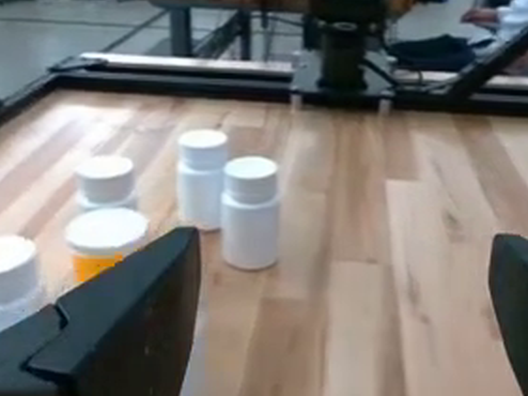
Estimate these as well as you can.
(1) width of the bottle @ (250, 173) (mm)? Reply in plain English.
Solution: roughly 38 millimetres
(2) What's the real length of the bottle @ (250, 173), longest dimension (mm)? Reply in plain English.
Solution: 78 millimetres or so.
